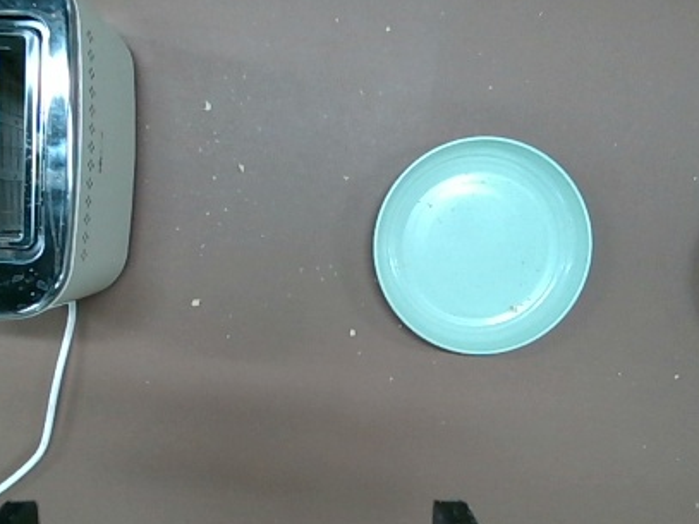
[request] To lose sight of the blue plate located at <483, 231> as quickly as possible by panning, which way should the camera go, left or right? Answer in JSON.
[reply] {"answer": "left"}
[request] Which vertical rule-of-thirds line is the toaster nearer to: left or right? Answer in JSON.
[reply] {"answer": "left"}
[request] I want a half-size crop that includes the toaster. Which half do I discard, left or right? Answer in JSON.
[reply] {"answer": "right"}
